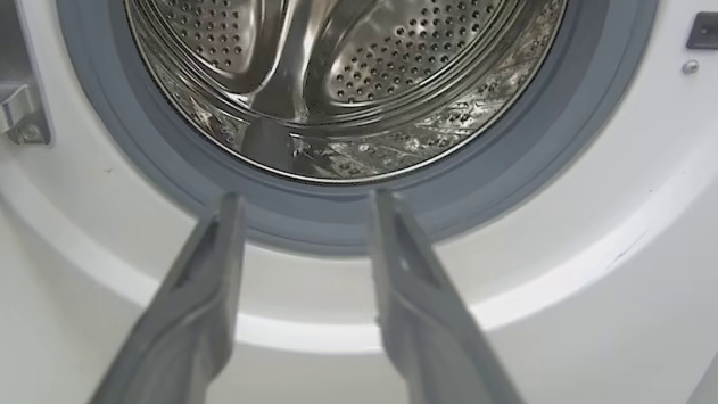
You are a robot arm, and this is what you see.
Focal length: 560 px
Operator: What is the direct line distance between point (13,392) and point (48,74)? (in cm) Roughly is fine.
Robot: I get 29cm.
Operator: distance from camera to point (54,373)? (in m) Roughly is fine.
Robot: The depth is 0.44m.
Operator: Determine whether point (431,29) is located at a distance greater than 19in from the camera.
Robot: yes
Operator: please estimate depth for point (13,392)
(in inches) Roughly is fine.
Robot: Close to 18in.
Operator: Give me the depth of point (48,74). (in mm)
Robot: Approximately 324mm.
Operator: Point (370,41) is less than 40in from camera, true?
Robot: yes
